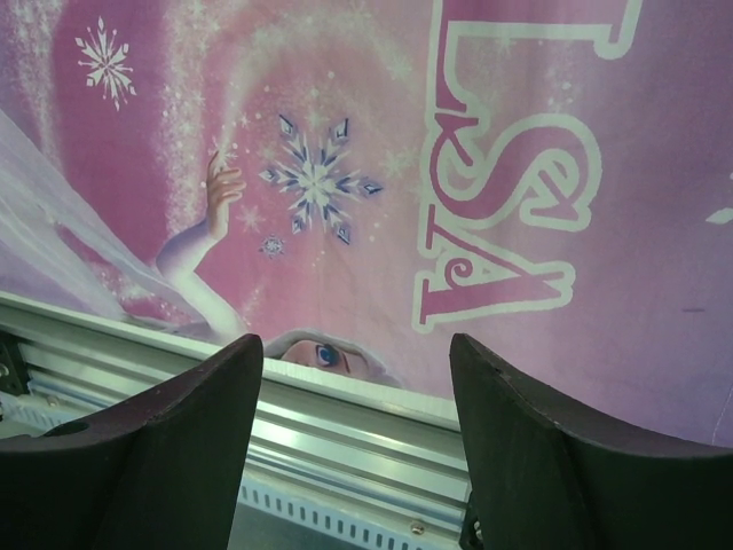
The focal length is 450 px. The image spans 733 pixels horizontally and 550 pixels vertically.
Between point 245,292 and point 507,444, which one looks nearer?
point 507,444

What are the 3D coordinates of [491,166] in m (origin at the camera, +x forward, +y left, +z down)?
(0.198, -0.056, -0.050)

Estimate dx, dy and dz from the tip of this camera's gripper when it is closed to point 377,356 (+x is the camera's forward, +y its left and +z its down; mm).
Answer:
(117, -10, 26)

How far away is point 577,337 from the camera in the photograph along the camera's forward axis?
0.728ft

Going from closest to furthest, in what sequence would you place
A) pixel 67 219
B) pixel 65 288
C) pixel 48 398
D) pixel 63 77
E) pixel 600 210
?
1. pixel 600 210
2. pixel 63 77
3. pixel 67 219
4. pixel 65 288
5. pixel 48 398

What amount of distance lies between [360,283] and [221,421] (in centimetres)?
15.1

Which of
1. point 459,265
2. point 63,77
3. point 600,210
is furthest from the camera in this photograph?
point 63,77

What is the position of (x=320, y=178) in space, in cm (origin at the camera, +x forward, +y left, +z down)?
(22.6, 2.3, -5.1)

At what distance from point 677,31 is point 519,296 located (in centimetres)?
12.1

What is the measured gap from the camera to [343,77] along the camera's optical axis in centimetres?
20.0

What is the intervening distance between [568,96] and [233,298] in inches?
8.41

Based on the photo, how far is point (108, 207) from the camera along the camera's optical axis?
286 mm

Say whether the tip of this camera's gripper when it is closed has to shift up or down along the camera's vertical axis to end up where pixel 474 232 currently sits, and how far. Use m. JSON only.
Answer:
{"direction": "up", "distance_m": 0.043}

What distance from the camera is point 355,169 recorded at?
8.63 inches

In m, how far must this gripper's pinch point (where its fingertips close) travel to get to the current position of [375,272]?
0.097

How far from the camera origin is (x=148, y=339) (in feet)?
1.097

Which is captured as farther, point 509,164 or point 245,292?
point 245,292

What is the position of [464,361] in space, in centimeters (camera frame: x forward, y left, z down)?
(12.8, -2.8, 2.4)

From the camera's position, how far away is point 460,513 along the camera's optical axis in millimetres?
311

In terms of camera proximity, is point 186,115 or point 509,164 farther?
point 186,115

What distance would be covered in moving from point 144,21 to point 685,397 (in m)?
0.324

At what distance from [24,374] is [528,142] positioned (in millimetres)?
478

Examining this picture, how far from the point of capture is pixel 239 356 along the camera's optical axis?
12.0 cm

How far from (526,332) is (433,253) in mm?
63

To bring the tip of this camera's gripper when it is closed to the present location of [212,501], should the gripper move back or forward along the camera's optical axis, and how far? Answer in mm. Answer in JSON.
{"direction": "back", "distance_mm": 51}

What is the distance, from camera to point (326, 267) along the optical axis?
0.823 feet

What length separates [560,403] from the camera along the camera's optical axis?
0.088 metres
